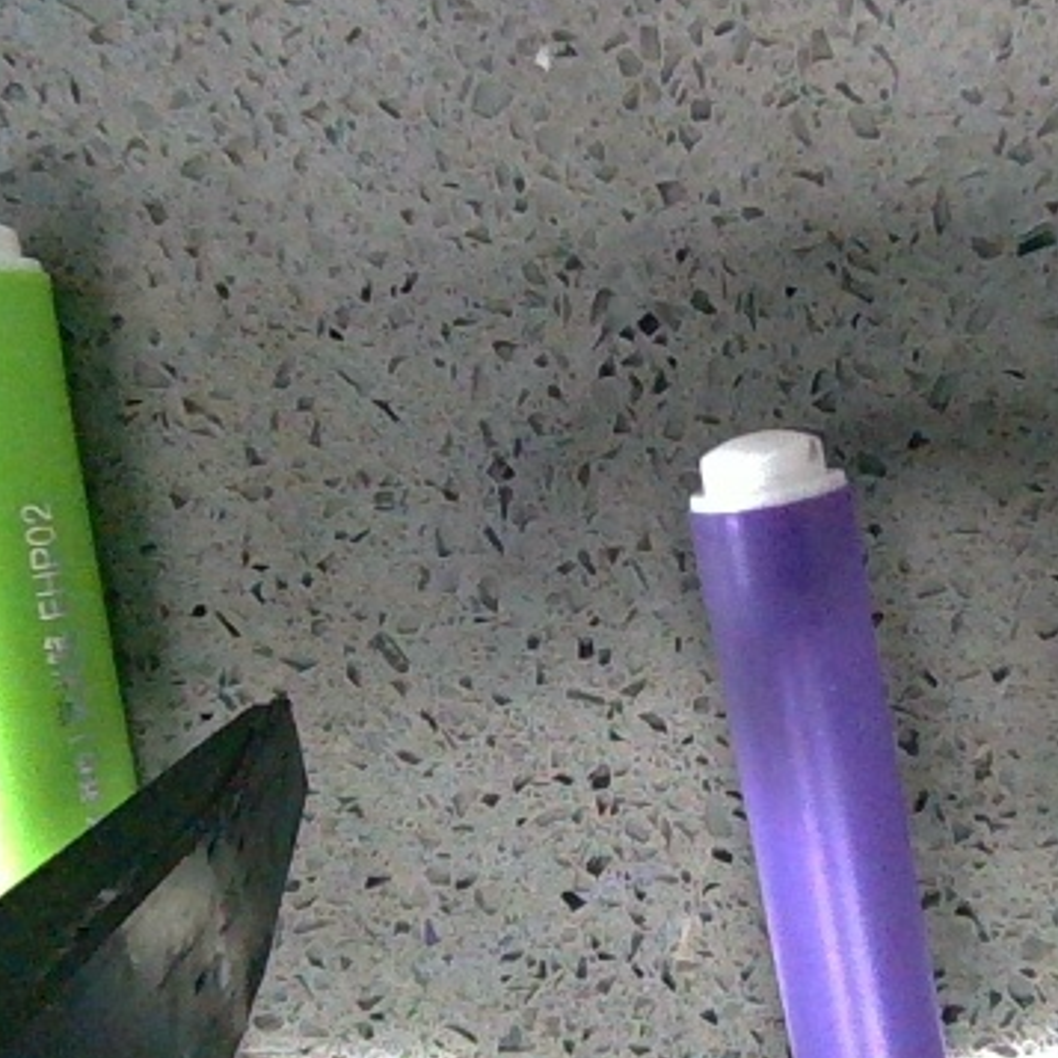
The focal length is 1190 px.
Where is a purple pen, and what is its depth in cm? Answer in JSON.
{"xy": [819, 786], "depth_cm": 11.2}
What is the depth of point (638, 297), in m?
0.120
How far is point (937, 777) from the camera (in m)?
0.122
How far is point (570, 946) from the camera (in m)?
0.126
